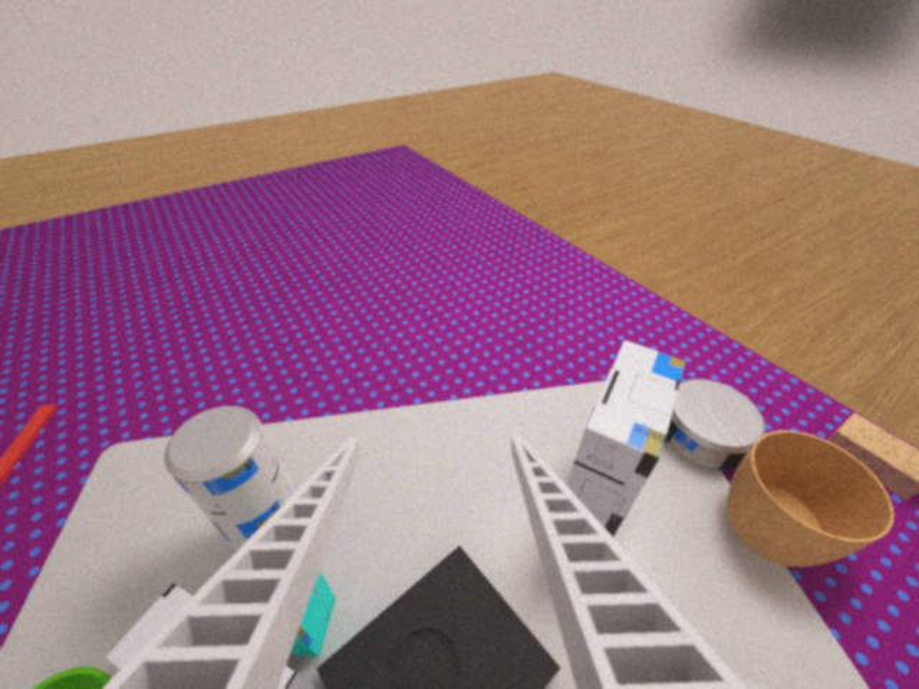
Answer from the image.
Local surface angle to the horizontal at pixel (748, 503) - 86°
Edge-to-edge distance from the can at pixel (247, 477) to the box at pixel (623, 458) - 7.7 in
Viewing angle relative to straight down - 47°
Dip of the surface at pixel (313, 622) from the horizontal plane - 90°
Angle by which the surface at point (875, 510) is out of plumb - 1°
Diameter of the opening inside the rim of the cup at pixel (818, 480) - 3.3 in
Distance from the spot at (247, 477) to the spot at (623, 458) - 8.8 in
